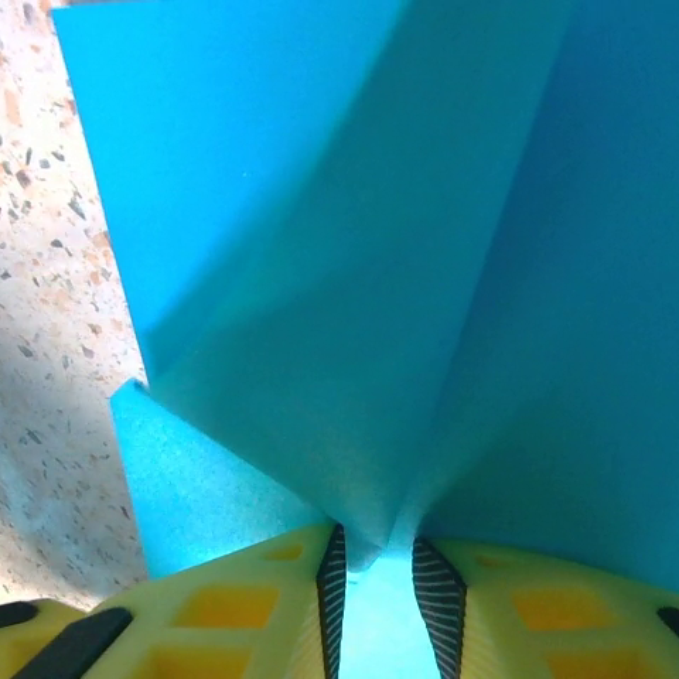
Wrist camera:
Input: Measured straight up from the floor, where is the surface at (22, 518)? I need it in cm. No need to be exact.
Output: 0
